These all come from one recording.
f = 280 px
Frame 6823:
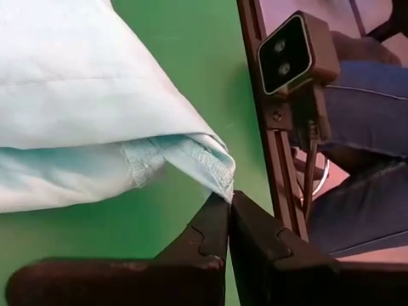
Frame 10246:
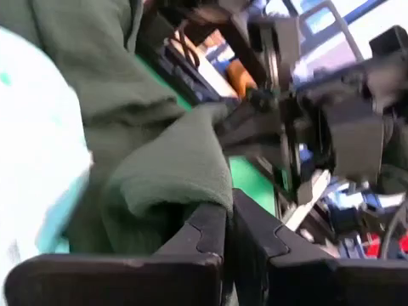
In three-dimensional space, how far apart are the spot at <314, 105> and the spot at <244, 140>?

About 6.0 cm.

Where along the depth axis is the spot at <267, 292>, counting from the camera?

About 6.0 cm.

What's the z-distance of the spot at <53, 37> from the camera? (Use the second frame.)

About 20.5 cm.

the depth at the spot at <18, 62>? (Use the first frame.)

About 9.6 cm.

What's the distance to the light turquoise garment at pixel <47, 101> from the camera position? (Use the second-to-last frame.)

About 9.9 cm.

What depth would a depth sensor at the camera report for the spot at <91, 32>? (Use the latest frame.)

About 22.4 cm.

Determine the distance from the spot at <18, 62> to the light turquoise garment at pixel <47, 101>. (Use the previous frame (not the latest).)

About 1.6 cm.

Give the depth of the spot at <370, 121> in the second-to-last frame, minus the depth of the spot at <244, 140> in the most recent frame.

24.8 cm.

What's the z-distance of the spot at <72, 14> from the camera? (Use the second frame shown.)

About 21.5 cm.

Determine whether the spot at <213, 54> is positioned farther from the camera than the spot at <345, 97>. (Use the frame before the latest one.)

Nope.

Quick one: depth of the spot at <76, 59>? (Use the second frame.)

About 21.7 cm.

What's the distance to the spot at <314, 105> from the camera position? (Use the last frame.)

About 21.5 cm.

